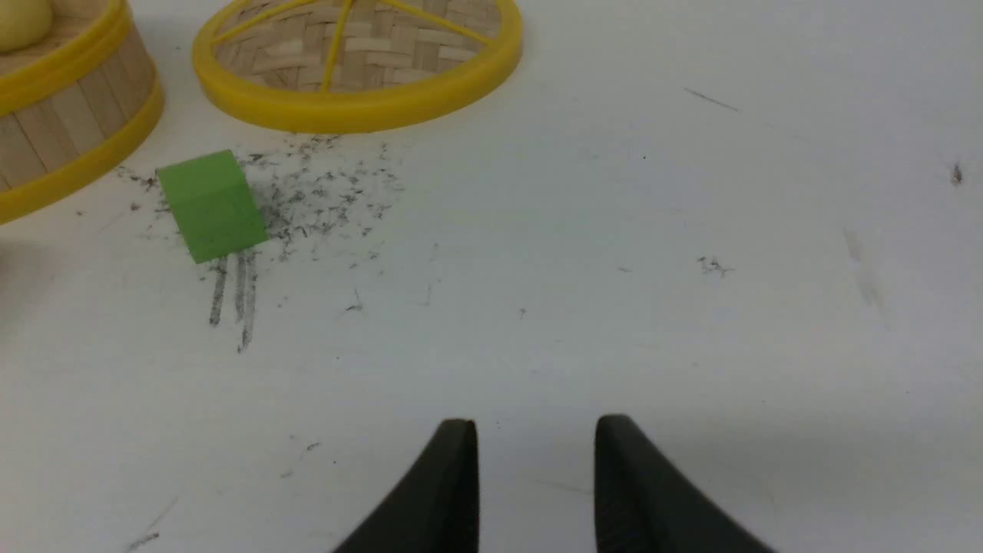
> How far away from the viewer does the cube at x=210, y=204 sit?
Depth: 27.8 centimetres.
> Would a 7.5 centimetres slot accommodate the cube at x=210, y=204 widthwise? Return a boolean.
true
